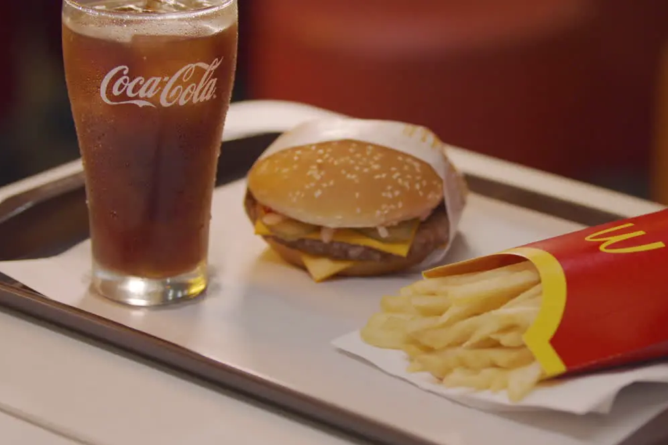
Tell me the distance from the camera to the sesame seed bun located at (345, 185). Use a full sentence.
From the viewpoint of this photo, the sesame seed bun located at (345, 185) is 0.916m away.
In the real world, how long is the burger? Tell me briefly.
The longest measurement of the burger is around 0.108m.
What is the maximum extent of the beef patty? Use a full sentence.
The true length of the beef patty, not its pixel size, is 0.098m.
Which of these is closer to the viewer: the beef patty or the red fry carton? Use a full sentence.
Looking at the beef patty and the red fry carton, the camera sits closer to the red fry carton.
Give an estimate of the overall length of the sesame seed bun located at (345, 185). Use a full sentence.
The real-world length of the sesame seed bun located at (345, 185) comes to approximately 0.104m.
